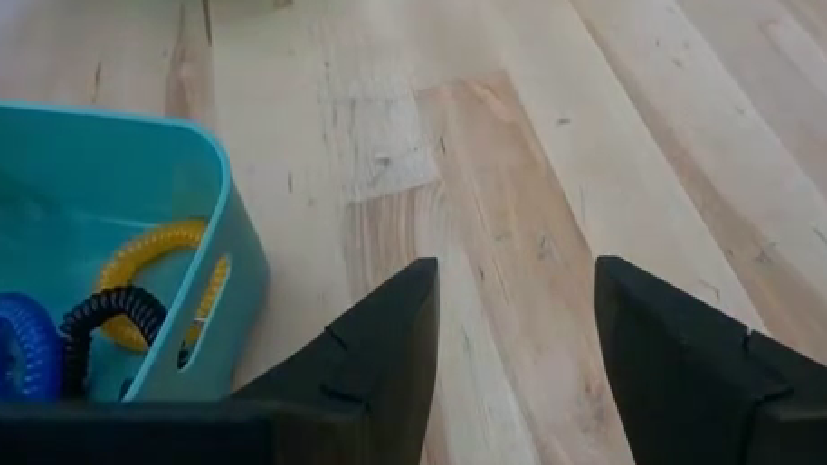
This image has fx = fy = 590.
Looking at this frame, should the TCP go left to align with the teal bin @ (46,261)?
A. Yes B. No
A
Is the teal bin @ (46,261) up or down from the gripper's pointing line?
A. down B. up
A
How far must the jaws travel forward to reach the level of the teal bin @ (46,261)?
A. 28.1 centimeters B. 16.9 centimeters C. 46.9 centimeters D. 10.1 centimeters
D
